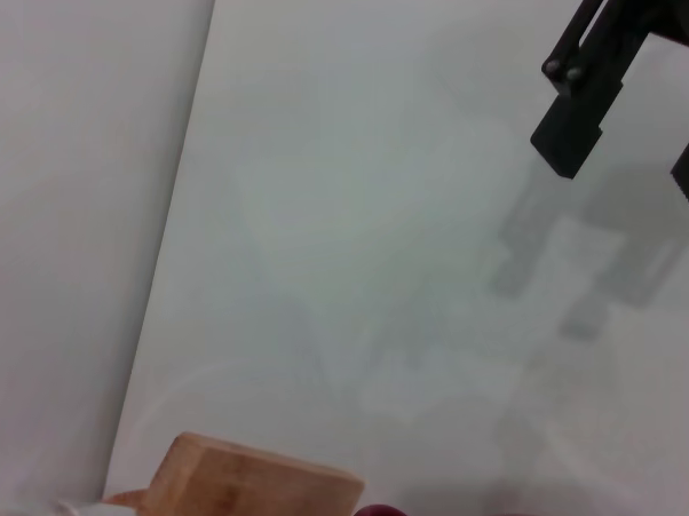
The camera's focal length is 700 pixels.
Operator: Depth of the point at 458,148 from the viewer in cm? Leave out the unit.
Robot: 38.9
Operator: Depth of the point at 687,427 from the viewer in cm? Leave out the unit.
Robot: 29.1
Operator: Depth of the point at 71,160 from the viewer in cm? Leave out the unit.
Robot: 41.7
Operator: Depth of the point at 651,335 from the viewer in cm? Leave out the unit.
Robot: 31.0
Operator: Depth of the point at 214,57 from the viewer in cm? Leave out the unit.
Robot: 50.5
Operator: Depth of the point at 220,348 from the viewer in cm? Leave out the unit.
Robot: 41.3
